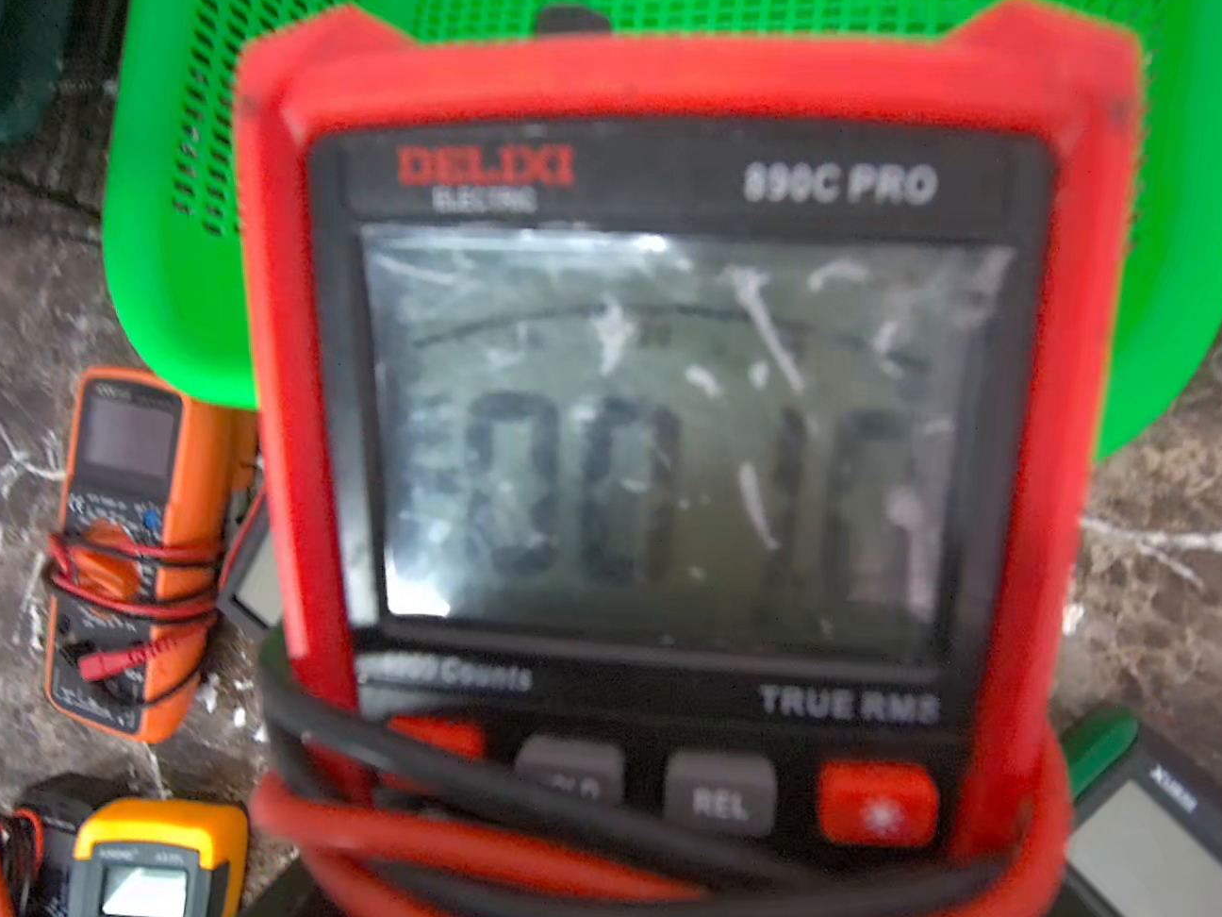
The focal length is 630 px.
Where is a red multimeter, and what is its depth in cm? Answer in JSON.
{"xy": [685, 308], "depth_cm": 6.0}
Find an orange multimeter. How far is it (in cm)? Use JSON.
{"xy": [163, 454], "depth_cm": 31.1}
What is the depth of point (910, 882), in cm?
6.1
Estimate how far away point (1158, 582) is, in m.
0.240
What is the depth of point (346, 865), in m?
0.064
